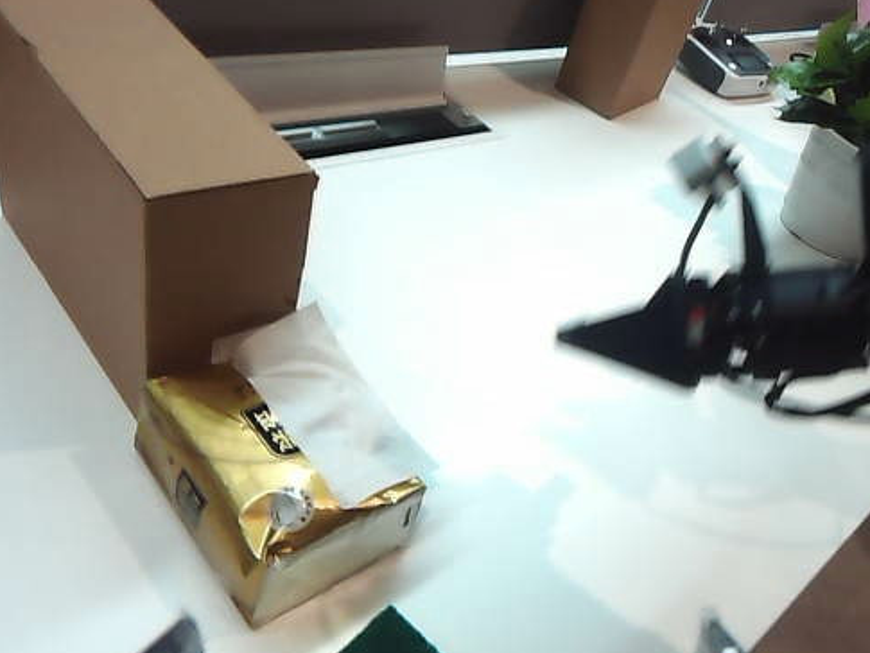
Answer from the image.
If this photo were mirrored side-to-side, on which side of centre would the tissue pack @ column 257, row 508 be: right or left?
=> right
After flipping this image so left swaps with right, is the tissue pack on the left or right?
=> right
